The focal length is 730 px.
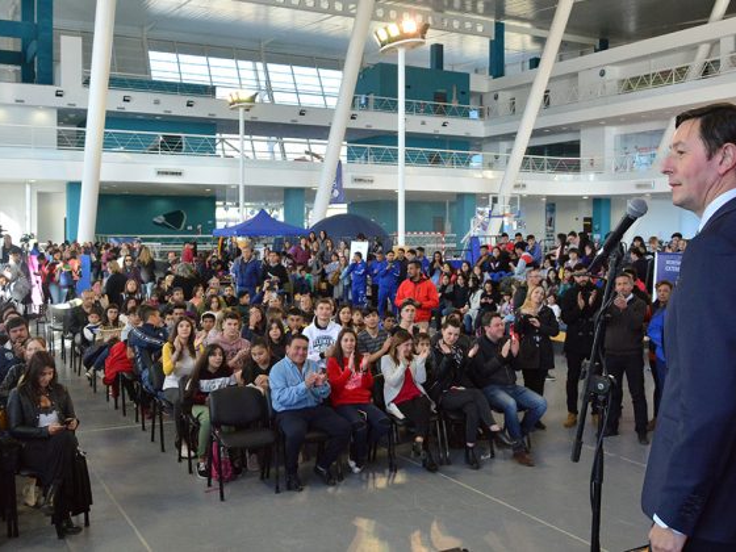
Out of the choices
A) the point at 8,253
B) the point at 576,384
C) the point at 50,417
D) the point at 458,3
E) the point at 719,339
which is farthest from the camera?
the point at 458,3

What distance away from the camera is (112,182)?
2547 centimetres

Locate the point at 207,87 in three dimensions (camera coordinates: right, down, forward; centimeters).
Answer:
(-763, -893, 3426)

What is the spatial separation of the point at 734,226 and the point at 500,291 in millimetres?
11642

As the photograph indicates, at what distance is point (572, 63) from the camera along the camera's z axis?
118 feet

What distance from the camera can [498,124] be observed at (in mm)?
38219

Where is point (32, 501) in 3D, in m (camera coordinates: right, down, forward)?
(-2.50, 1.68, 5.30)

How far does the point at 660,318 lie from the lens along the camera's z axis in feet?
24.0

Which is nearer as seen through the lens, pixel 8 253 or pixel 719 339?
pixel 719 339

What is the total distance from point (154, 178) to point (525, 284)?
1721 centimetres

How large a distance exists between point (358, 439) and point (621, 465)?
2.33 meters

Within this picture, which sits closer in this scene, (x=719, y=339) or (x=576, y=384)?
(x=719, y=339)

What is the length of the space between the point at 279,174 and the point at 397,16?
1041cm

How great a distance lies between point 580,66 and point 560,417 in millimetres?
30649

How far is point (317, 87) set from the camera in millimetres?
41152

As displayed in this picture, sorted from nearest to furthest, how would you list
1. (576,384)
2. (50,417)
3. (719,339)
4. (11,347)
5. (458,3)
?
(719,339) → (50,417) → (11,347) → (576,384) → (458,3)

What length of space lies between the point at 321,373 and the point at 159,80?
99.2 ft

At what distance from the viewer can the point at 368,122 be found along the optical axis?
34.9 meters

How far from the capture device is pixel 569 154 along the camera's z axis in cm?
4051

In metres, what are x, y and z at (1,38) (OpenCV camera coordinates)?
(-18.15, -11.77, 35.29)

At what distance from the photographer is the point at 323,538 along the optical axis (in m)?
4.89

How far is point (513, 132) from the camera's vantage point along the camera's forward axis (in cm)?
3769

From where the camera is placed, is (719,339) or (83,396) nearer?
(719,339)
